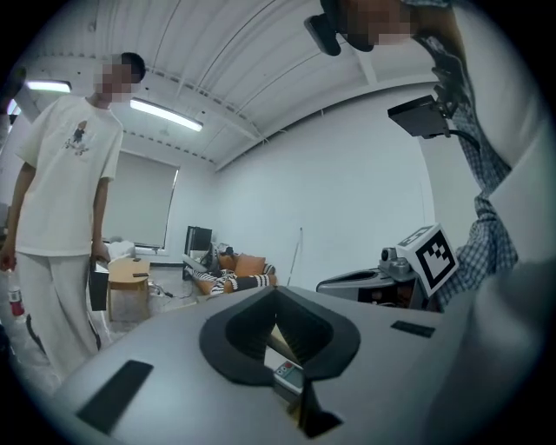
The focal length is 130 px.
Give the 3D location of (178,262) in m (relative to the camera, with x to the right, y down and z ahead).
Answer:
(-2.433, 0.996, 2.780)

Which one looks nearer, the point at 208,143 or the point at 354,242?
the point at 354,242

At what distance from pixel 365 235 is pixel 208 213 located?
3.553 m

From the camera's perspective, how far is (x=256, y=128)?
6.814ft

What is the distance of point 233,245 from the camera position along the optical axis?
2.389 meters

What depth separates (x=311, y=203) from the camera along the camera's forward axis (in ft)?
4.764

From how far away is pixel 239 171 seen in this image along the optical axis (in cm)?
268.4

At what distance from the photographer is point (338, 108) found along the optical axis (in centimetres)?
132.7

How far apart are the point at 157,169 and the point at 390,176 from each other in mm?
4365

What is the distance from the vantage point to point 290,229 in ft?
5.220

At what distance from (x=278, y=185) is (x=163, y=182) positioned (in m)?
2.985

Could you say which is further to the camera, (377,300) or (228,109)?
(228,109)

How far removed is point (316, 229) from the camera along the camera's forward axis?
136.4cm

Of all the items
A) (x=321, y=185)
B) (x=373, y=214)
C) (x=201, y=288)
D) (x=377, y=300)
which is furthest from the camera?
(x=201, y=288)

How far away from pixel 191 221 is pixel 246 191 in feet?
6.111

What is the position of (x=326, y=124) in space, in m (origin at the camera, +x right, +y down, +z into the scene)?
(0.665, -1.289, 1.431)

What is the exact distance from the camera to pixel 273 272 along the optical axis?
63.60 inches

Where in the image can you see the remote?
(288, 375)
